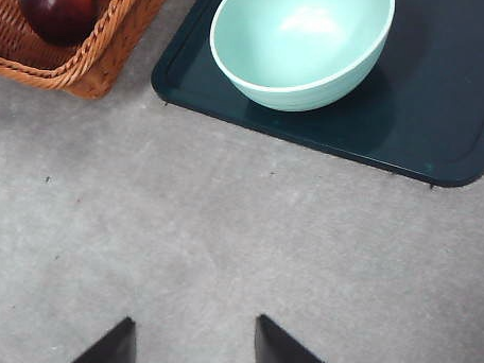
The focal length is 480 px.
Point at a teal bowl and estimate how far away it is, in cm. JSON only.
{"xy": [304, 30], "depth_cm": 37.0}
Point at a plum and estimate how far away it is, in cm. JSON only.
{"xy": [58, 3], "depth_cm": 41.5}
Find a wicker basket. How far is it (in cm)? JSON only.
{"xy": [5, 41], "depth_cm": 48.6}
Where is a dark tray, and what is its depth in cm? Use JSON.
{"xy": [450, 123], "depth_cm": 31.1}
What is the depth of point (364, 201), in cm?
31.4
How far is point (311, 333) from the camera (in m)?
0.29
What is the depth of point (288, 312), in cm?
30.2
